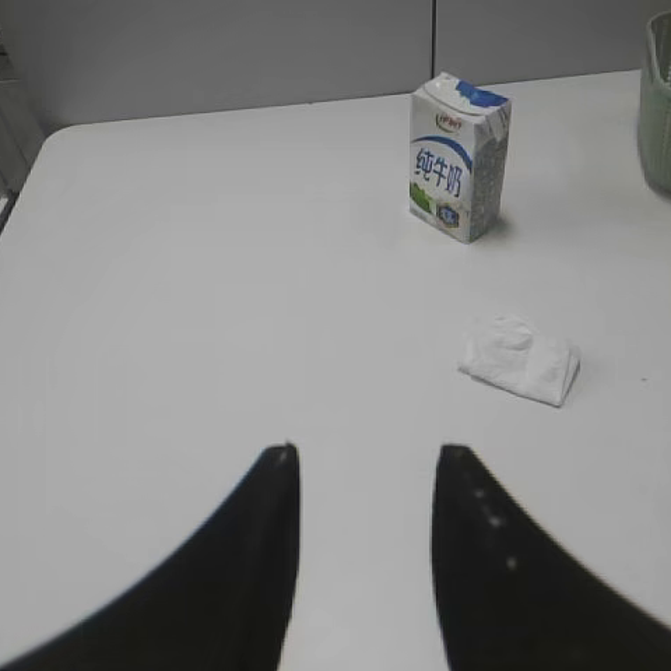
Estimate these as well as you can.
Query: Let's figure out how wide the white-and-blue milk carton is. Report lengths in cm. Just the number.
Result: 6.7
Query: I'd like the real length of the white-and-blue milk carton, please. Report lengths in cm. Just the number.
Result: 10.9
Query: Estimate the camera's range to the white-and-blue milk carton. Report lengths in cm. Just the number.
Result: 46.4
